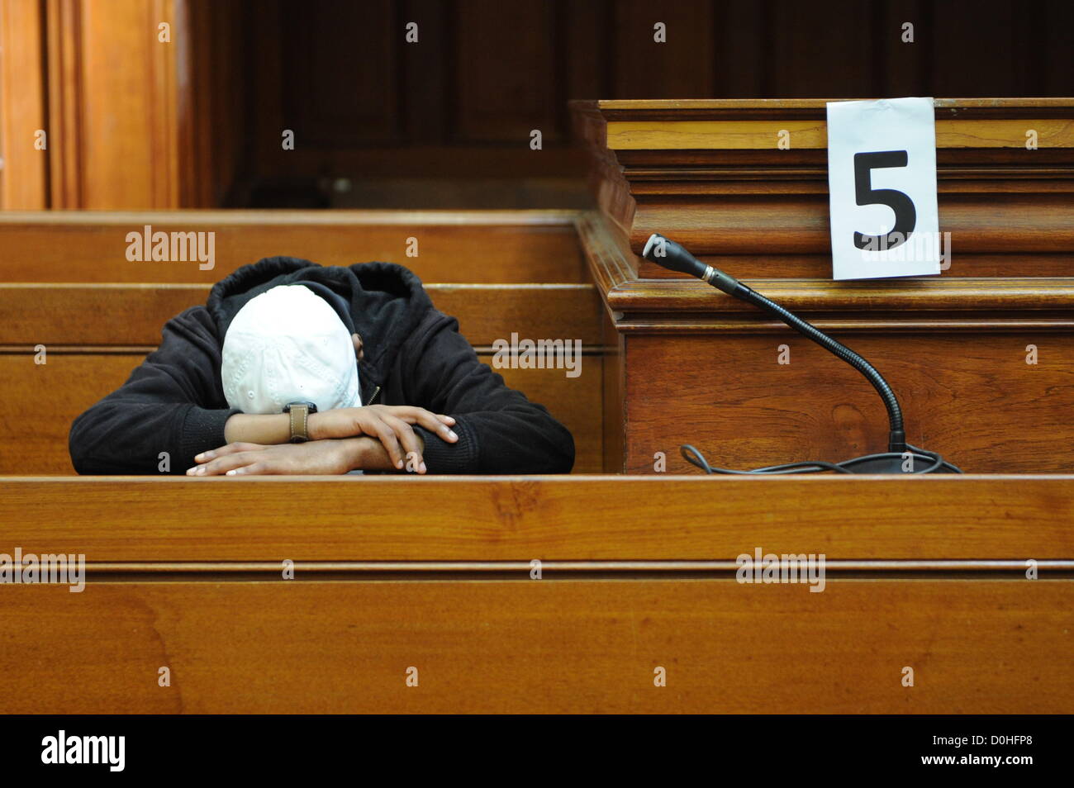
- the black hooded jacket distance to camera: 2.3 m
- the white paper sign camera depth: 2.0 m
- nearer to lens (the point at <1062, 230> / the point at <941, 523>): the point at <941, 523>
- the gooseneck microphone camera range: 2.0 m
- camera range to the white knit cap: 2.1 m
- the point at <342, 612> range from camera: 1.8 m
- the point at <246, 526> depth value: 1.8 m
